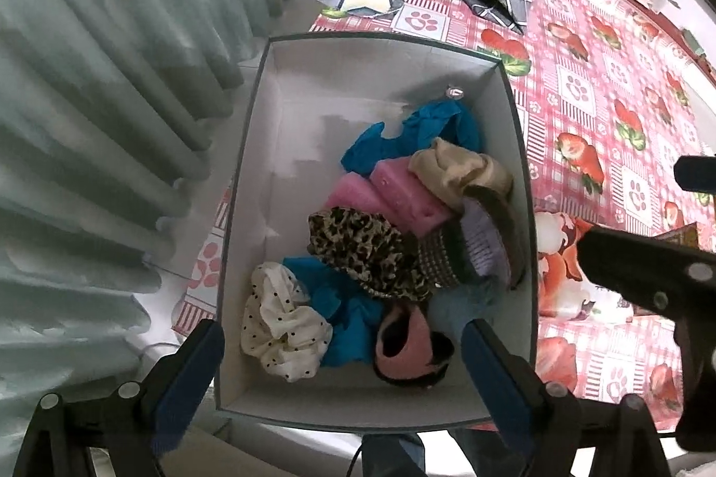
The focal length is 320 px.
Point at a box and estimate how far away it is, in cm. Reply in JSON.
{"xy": [322, 86], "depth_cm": 29.5}
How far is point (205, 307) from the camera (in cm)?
27.7
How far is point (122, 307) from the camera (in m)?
0.708
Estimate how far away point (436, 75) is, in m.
0.264
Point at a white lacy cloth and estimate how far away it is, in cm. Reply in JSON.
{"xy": [284, 332], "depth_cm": 20.3}
